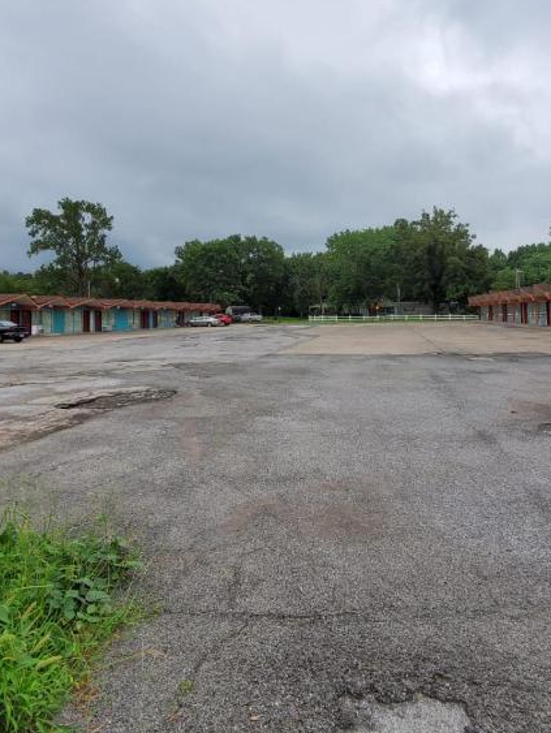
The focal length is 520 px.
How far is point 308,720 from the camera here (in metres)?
2.12

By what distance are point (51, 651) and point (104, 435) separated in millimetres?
4718

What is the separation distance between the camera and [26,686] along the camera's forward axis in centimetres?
228

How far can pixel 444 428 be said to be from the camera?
6821mm

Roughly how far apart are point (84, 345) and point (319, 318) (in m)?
50.3

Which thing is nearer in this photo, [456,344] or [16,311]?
[456,344]

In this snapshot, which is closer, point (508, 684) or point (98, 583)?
point (508, 684)

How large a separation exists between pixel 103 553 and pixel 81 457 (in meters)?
2.86

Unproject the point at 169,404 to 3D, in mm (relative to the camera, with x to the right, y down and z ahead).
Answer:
(-1787, 599, 9338)

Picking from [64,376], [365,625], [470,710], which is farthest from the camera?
[64,376]

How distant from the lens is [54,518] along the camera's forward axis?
4199mm

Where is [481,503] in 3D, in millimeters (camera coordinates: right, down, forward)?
(1699, 1099, 4232)

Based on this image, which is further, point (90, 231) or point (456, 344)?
point (90, 231)

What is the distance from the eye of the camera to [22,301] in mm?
42223

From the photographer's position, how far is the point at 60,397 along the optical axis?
413 inches

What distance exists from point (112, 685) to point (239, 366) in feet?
42.7

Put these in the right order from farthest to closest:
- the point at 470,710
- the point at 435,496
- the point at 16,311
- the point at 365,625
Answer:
the point at 16,311 → the point at 435,496 → the point at 365,625 → the point at 470,710

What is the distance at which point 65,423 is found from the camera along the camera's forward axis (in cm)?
797

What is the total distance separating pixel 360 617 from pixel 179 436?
4.43 m

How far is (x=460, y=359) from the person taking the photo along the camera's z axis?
16222 millimetres

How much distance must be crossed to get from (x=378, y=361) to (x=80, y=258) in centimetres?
5750

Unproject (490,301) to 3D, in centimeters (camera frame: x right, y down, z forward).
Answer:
(2525, -773, 5772)

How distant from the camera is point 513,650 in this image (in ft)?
8.02
